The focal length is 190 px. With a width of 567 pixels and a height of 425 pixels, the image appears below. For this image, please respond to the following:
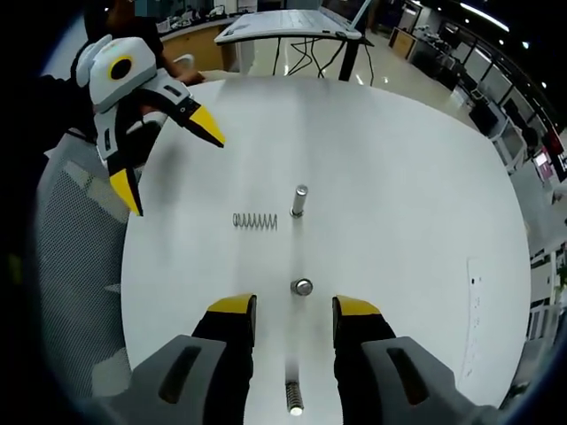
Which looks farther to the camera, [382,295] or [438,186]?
[438,186]

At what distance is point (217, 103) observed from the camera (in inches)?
12.13

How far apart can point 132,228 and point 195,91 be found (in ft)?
1.105

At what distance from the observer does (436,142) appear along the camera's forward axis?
1.039 ft

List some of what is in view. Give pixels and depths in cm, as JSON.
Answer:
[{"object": "bare metal pin", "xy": [299, 201], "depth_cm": 19.2}, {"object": "loose spring", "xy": [256, 220], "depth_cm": 22.5}]

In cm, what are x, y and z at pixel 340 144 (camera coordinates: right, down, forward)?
(8.0, -11.6, 27.8)

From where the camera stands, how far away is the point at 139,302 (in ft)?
0.568

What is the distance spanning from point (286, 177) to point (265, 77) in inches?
11.69

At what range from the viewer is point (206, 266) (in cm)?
20.2

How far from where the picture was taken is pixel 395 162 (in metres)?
0.277

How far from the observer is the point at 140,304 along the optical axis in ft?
0.567

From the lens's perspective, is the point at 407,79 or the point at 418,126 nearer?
the point at 418,126

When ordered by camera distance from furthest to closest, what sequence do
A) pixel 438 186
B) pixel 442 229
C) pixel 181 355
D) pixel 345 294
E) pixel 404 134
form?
pixel 404 134 > pixel 438 186 > pixel 442 229 > pixel 345 294 > pixel 181 355

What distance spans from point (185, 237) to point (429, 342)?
37.6 centimetres

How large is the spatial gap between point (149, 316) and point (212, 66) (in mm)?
2109

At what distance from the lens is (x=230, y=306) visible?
0.292 ft

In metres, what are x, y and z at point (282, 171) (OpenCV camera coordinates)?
(-0.011, -0.063, 0.253)

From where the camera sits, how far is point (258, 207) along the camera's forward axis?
0.760 feet
